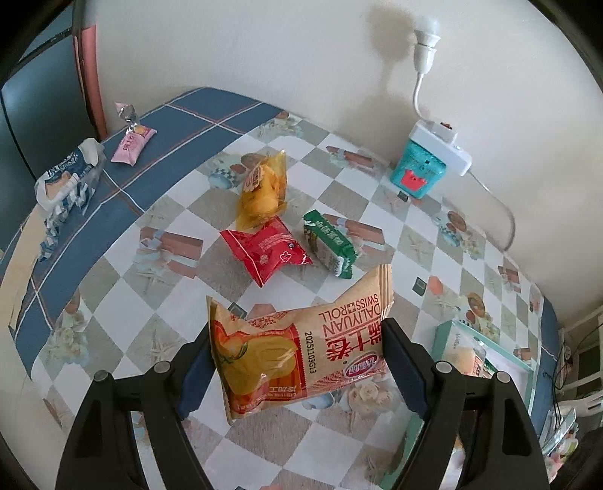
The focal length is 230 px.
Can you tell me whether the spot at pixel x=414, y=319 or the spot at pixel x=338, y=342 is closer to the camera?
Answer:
the spot at pixel x=338, y=342
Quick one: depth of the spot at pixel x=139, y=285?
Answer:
about 21.6 centimeters
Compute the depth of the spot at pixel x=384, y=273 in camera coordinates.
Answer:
about 11.5 centimeters
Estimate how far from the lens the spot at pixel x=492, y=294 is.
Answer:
about 31.9 centimeters
